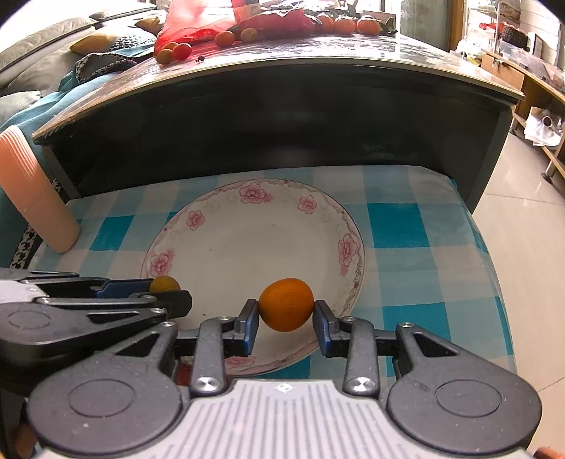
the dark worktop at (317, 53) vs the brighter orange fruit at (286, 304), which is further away The dark worktop
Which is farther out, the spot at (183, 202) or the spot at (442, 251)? The spot at (183, 202)
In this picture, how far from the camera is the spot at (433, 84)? About 0.185 meters
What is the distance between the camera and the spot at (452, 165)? About 0.267 meters
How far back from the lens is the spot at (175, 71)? About 0.215 meters
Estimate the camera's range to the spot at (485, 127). About 0.213 meters
